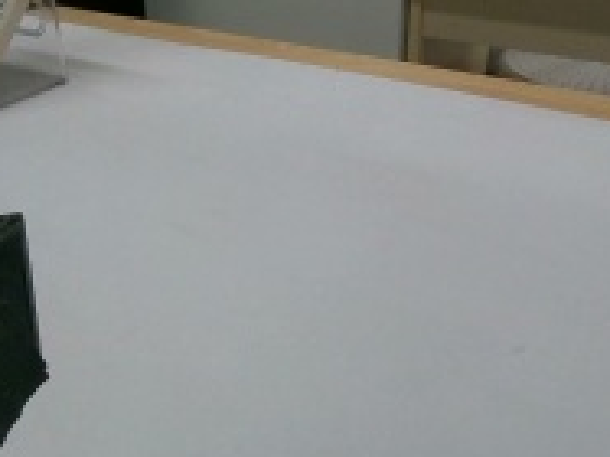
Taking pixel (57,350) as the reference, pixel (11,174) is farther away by 116 mm.
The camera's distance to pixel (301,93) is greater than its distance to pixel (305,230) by 141 mm.
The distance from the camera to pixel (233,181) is 352 mm.
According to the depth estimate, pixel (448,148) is 380 mm from the camera.
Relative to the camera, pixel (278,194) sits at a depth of 341 mm.
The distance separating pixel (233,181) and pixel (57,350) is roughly 134 mm.
